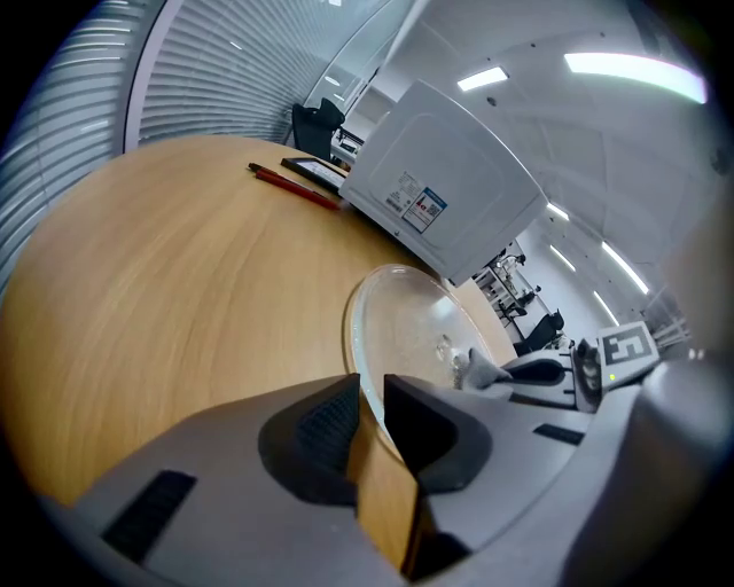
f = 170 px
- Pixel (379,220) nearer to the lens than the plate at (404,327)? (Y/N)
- N
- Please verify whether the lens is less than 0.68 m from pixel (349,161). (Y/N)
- N
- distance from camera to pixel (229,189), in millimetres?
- about 158 mm
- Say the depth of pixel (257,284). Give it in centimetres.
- about 11.4 cm
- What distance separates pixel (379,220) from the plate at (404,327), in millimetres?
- about 211 mm
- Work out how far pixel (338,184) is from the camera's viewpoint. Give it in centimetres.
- about 35.3 cm
